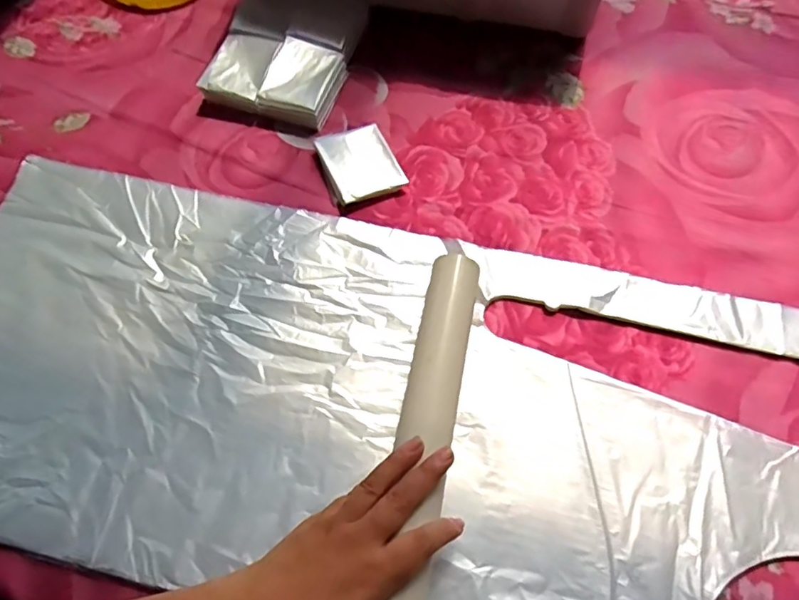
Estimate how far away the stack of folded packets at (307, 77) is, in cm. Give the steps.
Opposite edges: (318, 45), (284, 121)
True size ~ 8.7 cm
Size in the image = sqrt((318 - 284)**2 + (121 - 45)**2) = 83 px
Focal length ~ 550 px
Distance from the camera = focal length * true size / size in the image = 550 * 8.7 / 83 = 57.7 cm
